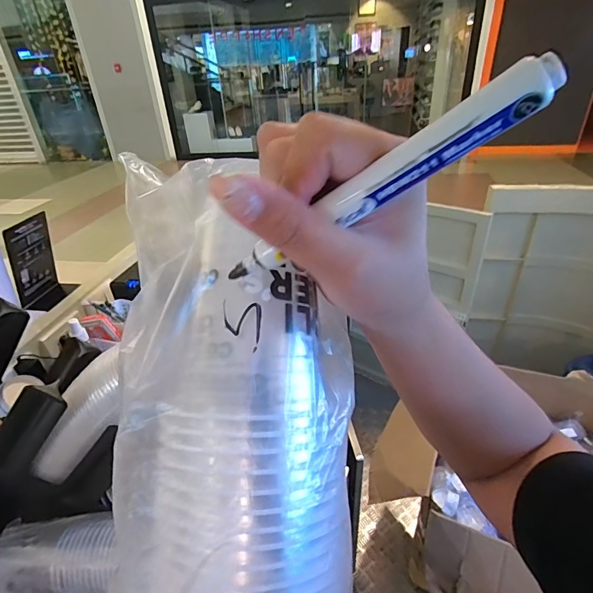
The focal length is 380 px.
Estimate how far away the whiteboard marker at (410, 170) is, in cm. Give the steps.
Opposite edges: (236, 278), (562, 61)
True size across the view ≈ 14.3 cm
Apparent size = √((562 − 236)² + (278 − 61)²) = 392 px
Distance from the camera = focal length × true size / apparent size = 380 × 14.3 / 392 = 13.9 cm
